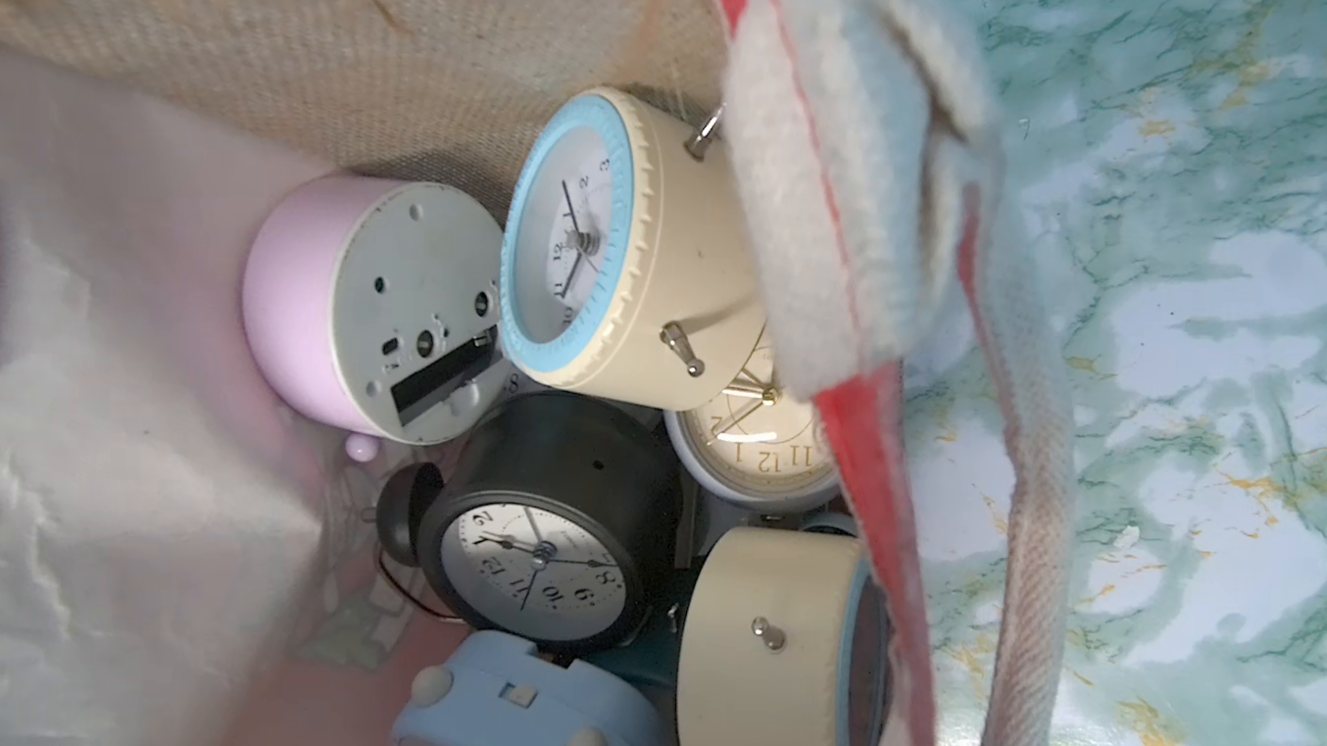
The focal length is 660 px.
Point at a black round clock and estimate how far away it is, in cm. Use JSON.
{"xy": [544, 535], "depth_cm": 22.4}
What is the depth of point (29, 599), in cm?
15.3
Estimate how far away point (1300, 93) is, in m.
0.261
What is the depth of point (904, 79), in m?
0.066
